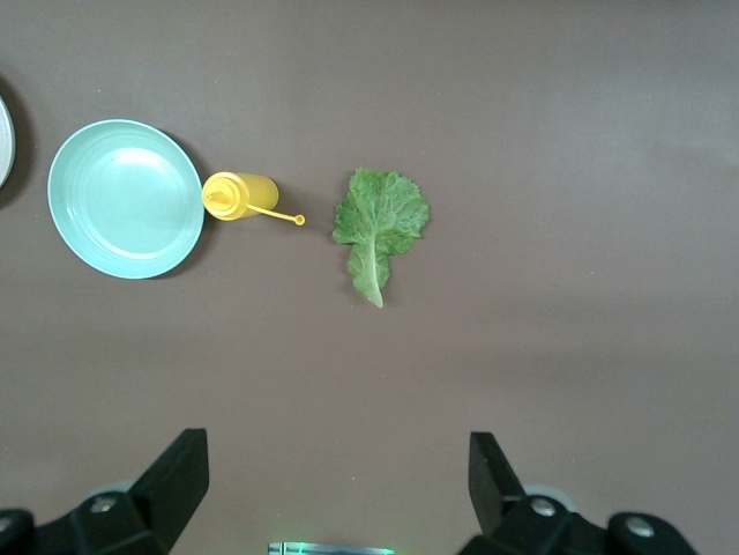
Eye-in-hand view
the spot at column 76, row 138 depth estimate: 0.55 m
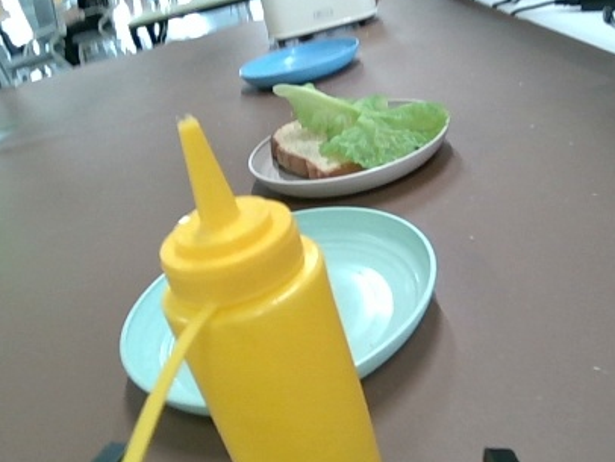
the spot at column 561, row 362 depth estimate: 0.28 m
